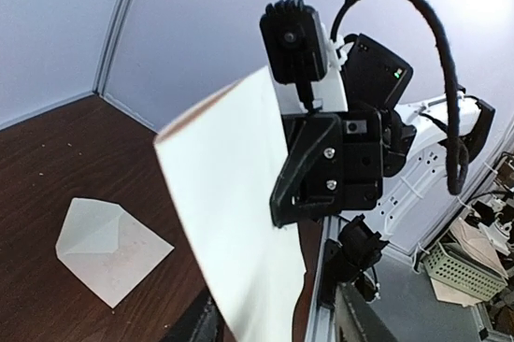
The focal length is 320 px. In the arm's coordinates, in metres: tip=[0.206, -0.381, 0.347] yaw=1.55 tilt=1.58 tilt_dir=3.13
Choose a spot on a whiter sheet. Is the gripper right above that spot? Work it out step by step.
Whiter sheet: pixel (109, 250)
Where the gripper would land: (256, 325)
Error right in the picture ≈ -0.134 m
Error up in the picture ≈ 0.243 m
Picture right, in the arm's axes = (cos(yaw), sin(yaw)) = (cos(1.55), sin(1.55)) = (0.021, 1.000)
Picture up, in the arm's axes = (-sin(yaw), cos(yaw)) = (-1.000, 0.021)
Move = error right × picture right + error up × picture up = -0.134 × (0.021, 1.000) + 0.243 × (-1.000, 0.021) = (-0.246, -0.129) m
New position = tip + move = (0.206, -0.381) + (-0.246, -0.129) = (-0.040, -0.510) m
Length of the move = √((-0.246)² + (-0.129)²) = 0.278 m
Lined up (within 0.02 m)? 0.278 ≥ 0.02, so no
